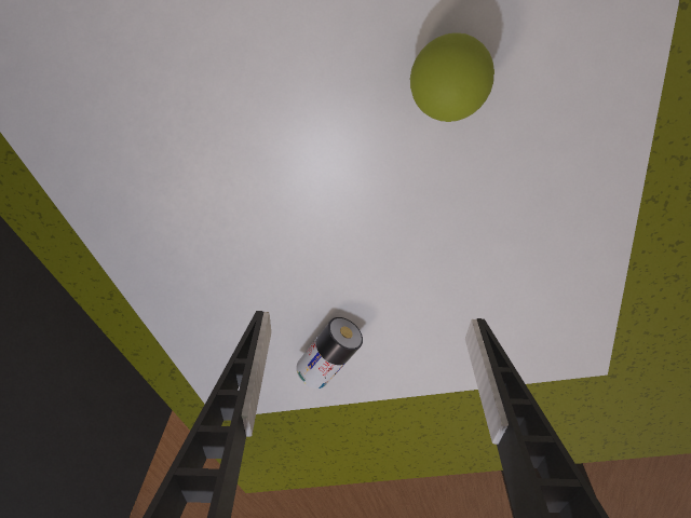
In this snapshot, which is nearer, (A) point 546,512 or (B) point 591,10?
(A) point 546,512

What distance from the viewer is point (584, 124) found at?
0.257m

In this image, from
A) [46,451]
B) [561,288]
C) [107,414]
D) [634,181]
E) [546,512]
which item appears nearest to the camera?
[546,512]

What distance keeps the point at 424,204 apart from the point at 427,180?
0.018m

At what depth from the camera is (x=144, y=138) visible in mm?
273

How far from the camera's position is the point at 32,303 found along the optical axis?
0.526 meters

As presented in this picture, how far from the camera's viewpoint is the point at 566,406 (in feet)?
1.414

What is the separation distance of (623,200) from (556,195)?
0.148ft

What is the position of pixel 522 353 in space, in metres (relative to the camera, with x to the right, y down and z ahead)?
(0.159, 0.085, 0.384)

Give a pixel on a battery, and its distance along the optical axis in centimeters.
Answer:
(329, 352), 34.6 centimeters

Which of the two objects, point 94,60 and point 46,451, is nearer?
point 94,60

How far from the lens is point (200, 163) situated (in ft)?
0.927

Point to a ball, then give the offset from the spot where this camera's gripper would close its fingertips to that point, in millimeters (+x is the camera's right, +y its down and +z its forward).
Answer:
(451,77), offset (43, -108, 72)

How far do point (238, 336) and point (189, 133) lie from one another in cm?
18.8

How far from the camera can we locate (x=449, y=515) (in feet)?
7.960

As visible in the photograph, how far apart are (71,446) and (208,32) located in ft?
1.793

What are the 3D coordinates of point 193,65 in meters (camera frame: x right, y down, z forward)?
(-0.087, -0.111, 0.245)

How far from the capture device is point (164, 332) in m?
0.386

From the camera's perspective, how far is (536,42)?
231 mm
